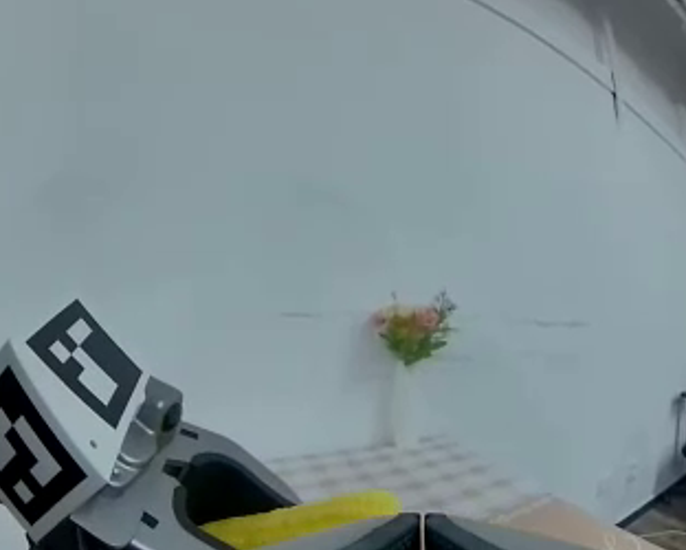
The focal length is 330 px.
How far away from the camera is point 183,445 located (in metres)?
0.194

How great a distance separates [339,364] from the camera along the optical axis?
735mm

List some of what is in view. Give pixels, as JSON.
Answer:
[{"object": "corn cob", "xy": [304, 524]}]

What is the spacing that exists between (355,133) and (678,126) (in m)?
2.014

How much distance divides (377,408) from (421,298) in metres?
0.289

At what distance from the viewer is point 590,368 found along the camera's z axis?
0.921 m

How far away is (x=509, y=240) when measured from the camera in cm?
87.9

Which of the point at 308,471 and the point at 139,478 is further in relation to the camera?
the point at 308,471

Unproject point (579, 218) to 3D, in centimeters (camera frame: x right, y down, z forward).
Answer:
(79.2, -23.0, 96.6)

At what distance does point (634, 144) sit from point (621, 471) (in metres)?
1.516

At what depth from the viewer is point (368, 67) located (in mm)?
827

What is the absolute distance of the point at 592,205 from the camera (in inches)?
39.03

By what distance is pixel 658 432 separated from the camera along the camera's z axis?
1020mm

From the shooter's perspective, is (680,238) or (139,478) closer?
(139,478)

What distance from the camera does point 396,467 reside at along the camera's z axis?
0.603 m

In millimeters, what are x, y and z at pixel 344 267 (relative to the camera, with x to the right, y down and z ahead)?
(2, -18, 762)

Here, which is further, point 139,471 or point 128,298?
point 128,298

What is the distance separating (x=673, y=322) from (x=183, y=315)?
1.963 metres
